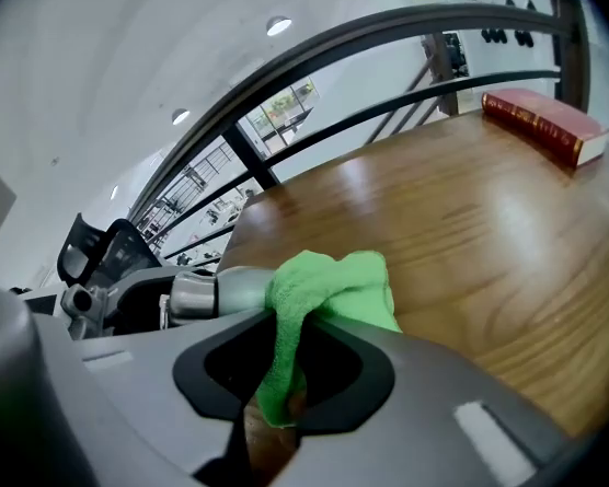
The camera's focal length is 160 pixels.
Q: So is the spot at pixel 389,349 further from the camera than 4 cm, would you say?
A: yes
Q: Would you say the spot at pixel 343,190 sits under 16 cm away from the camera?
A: no
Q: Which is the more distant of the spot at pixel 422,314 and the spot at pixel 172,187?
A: spot at pixel 172,187
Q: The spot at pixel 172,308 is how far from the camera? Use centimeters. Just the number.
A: 8.9
